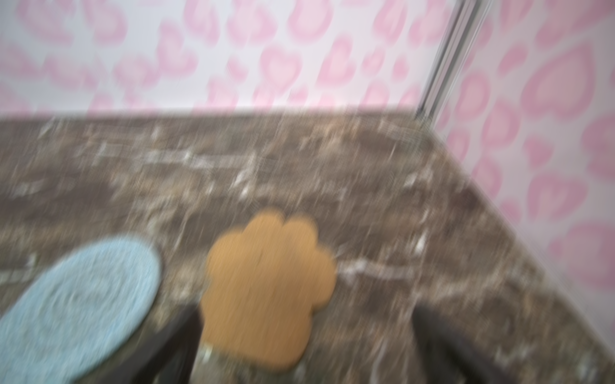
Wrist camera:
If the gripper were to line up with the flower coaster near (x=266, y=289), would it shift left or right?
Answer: left
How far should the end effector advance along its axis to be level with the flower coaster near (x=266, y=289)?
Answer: approximately 6.3cm
